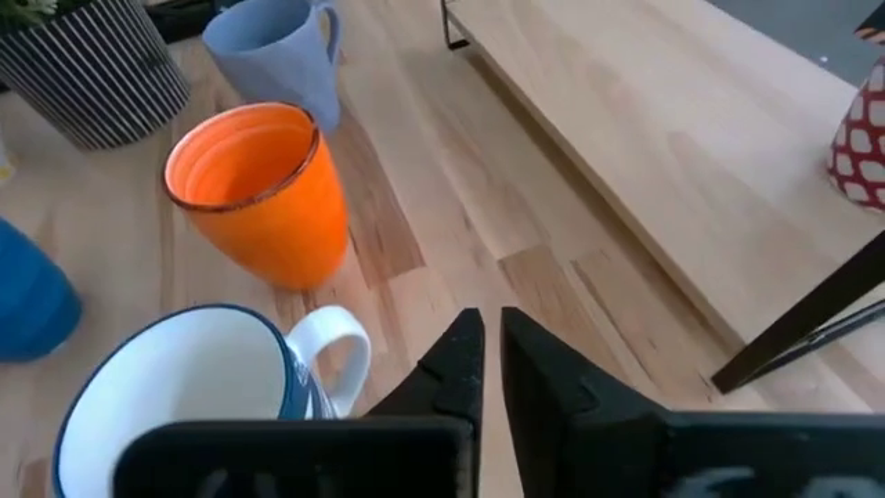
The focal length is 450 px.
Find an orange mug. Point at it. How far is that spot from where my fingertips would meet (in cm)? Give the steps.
Where the fingertips would meet: at (495, 327), depth ~ 10.9 cm
Orange mug: at (250, 179), depth ~ 29.0 cm
Forward = object depth - fingertip depth = 29.0 - 10.9 = 18.1 cm
Right of the fingertips ~ -14.1 cm
Down from the fingertips ~ -6.5 cm
Straight-line distance = sqrt(forward**2 + right**2 + down**2) = sqrt(18.1**2 + (-14.1)**2 + (-6.5)**2) = 23.8 cm
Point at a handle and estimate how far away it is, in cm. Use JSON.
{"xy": [329, 324], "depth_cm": 18.6}
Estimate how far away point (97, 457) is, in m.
0.157
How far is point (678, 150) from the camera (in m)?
0.289
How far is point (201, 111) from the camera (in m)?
0.454
